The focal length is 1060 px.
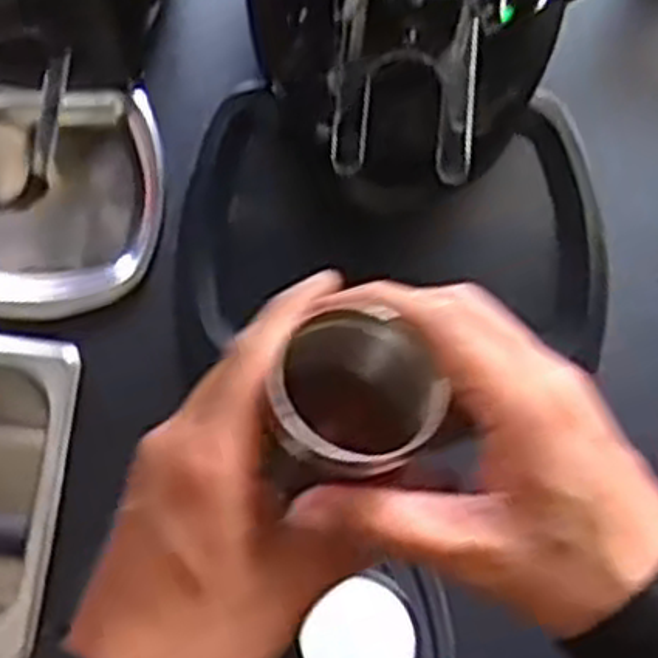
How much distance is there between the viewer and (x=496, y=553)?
0.35 meters

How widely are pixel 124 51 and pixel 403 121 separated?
0.564 ft

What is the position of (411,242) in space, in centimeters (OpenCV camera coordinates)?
(5.0, -5.3, 65.3)

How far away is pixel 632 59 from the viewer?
699 mm

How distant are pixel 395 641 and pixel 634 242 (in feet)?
0.88

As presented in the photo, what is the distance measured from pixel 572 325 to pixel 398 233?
0.397 ft

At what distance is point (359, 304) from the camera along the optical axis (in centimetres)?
38.5

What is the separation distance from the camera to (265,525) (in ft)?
1.18

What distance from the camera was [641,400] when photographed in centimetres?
63.9

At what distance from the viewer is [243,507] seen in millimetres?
358

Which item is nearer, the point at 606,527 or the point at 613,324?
the point at 606,527

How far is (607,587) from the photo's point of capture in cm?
35.1

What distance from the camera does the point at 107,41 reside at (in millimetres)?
598

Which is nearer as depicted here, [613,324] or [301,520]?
[301,520]

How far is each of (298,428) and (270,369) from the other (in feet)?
0.07

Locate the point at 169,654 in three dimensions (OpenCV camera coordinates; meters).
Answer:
(-0.053, 0.107, 0.356)

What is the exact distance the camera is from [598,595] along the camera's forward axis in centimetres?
35.2

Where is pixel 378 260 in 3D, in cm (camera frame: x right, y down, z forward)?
(3.0, -4.2, 65.5)

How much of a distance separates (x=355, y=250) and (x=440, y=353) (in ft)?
0.96

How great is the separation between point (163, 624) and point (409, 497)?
3.65 inches
